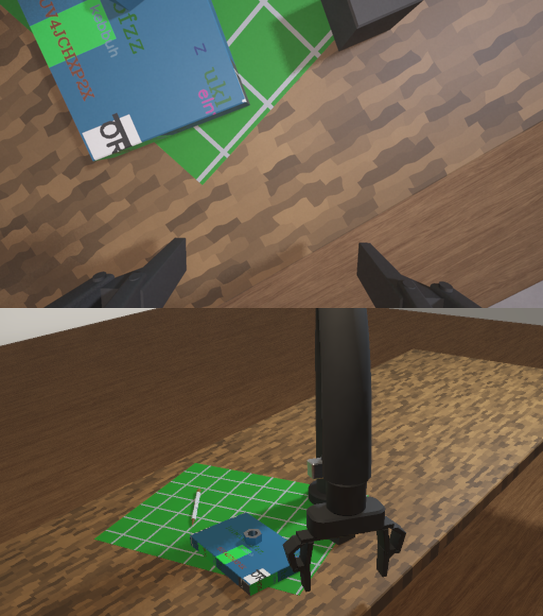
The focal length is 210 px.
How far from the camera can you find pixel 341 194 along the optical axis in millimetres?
160

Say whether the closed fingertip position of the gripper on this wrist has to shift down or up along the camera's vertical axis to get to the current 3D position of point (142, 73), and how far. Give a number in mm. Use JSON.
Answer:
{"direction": "up", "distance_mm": 113}

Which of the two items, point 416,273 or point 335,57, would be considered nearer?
point 335,57

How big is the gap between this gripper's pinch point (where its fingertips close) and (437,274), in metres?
1.112

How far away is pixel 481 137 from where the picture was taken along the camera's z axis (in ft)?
0.497

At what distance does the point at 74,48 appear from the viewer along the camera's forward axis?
0.438ft

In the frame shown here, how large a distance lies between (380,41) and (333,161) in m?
0.088

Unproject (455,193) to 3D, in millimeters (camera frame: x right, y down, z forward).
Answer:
(724, 153, 839)

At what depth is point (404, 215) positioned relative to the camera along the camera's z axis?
0.858 meters

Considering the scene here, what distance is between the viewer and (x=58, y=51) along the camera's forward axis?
13.4 centimetres

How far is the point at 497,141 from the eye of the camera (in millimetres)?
151

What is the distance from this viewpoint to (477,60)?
0.145 metres

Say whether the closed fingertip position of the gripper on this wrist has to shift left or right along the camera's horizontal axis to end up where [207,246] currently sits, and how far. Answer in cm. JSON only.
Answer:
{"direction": "left", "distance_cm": 5.1}

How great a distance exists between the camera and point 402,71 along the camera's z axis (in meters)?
0.148

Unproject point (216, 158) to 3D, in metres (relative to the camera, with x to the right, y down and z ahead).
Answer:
(-0.041, 0.004, 0.160)

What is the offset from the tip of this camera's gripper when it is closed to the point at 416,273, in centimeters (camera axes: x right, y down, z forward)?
(60.5, 43.6, 75.9)

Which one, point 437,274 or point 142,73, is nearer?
point 142,73

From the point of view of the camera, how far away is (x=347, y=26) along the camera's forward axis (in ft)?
0.398

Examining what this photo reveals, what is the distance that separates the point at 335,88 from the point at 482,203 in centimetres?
107.4

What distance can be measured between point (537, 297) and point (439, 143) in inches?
50.27

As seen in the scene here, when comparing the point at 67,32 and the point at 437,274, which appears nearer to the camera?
the point at 67,32

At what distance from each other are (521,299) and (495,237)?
0.872 ft

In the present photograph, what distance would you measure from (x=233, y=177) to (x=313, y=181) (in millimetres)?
60

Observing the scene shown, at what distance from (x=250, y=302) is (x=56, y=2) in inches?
42.96

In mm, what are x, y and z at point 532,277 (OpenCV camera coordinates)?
(1069, 508, 871)
